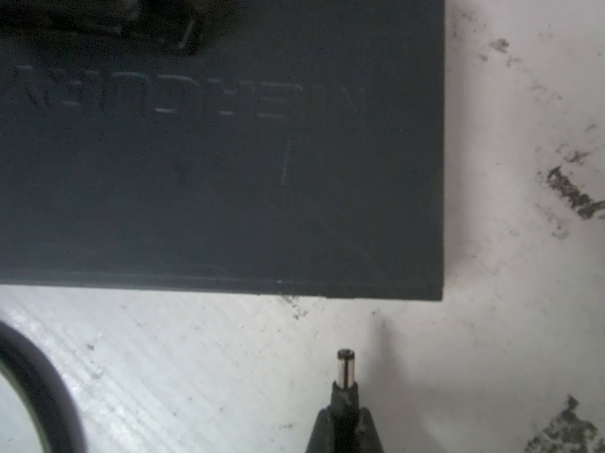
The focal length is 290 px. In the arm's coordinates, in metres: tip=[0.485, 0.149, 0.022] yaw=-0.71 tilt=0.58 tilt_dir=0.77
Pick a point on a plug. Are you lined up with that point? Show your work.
Plug: pixel (344, 367)
Going straight down, the gripper lands at: (340, 411)
Error right in the picture ~ 0.001 m
Error up in the picture ~ 0.019 m
Picture right, in the arm's axes = (cos(yaw), sin(yaw)) = (cos(-0.71), sin(-0.71)) = (0.758, -0.652)
Picture up, in the arm's axes = (-sin(yaw), cos(yaw)) = (0.652, 0.758)
Move = error right * picture right + error up * picture up = 0.001 * (0.758, -0.652) + 0.019 * (0.652, 0.758) = (0.013, 0.014) m
Goal = tip + move = (0.485, 0.149) + (0.013, 0.014) = (0.498, 0.163) m
Length of the move = sqrt(0.013**2 + 0.014**2) = 0.019 m
Lined up (within 0.02 m)? 0.019 < 0.02, so yes
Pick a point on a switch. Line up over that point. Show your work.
Switch: pixel (180, 171)
Going straight down, the gripper lands at: (340, 411)
Error right in the picture ~ -0.046 m
Error up in the picture ~ 0.072 m
Picture right, in the arm's axes = (cos(yaw), sin(yaw)) = (cos(-0.71), sin(-0.71)) = (0.758, -0.652)
Picture up, in the arm's axes = (-sin(yaw), cos(yaw)) = (0.652, 0.758)
Move = error right * picture right + error up * picture up = -0.046 * (0.758, -0.652) + 0.072 * (0.652, 0.758) = (0.012, 0.085) m
Goal = tip + move = (0.485, 0.149) + (0.012, 0.085) = (0.497, 0.234) m
Length of the move = sqrt(0.012**2 + 0.085**2) = 0.086 m
Lined up to begin with (within 0.02 m)? 0.086 >= 0.02, so no
